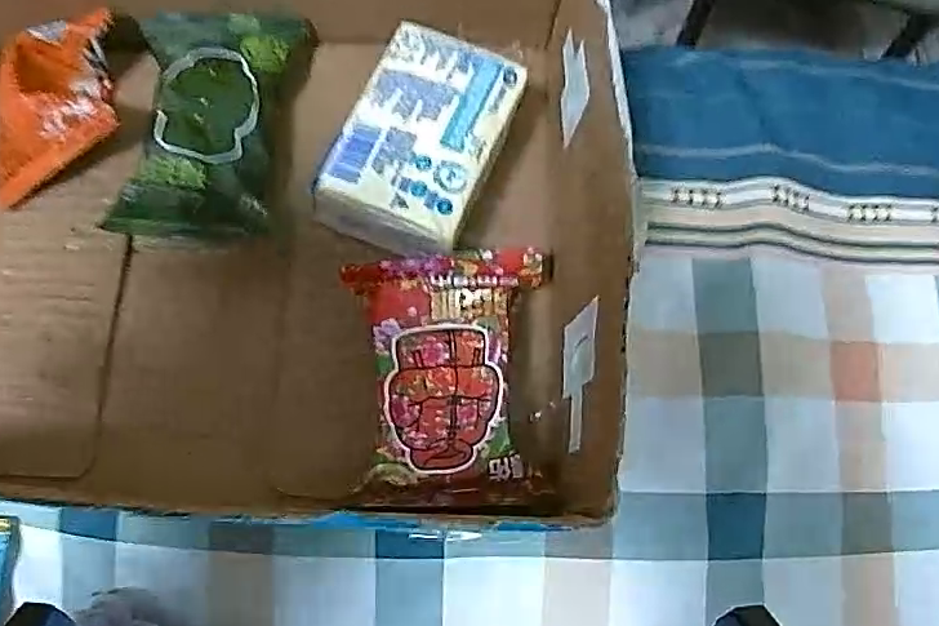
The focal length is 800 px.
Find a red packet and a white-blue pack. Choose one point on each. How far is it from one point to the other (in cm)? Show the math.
Red packet: at (445, 378), depth ~ 30.9 cm
White-blue pack: at (423, 133), depth ~ 31.2 cm
Difference across the image ~ 10.0 cm
Depth difference = 31.2 - 30.9 = 0.3 cm
Distance = sqrt(difference across the image**2 + depth difference**2) = sqrt(10.0**2 + 0.3**2) = 10.0 cm
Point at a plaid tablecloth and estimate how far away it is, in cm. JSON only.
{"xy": [913, 482], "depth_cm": 32.0}
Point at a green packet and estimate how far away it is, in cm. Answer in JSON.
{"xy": [210, 127], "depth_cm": 32.8}
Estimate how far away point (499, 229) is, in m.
0.351
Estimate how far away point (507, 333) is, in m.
0.305
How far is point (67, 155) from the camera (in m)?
0.341
